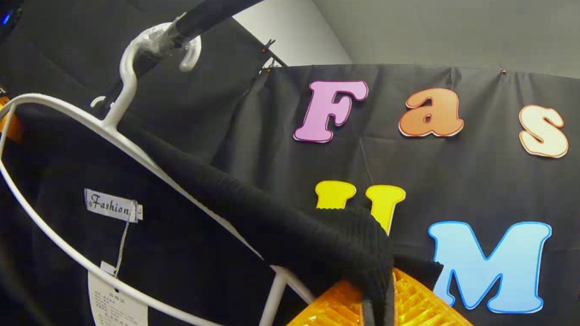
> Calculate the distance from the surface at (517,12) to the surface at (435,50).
Approximately 0.90 m
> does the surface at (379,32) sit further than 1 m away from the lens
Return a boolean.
True
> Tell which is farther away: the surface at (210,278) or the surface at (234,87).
The surface at (234,87)
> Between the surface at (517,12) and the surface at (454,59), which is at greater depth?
The surface at (454,59)
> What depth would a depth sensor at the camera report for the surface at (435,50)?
Approximately 2.06 m
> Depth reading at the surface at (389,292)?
Approximately 0.10 m
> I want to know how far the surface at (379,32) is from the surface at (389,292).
Approximately 2.66 m
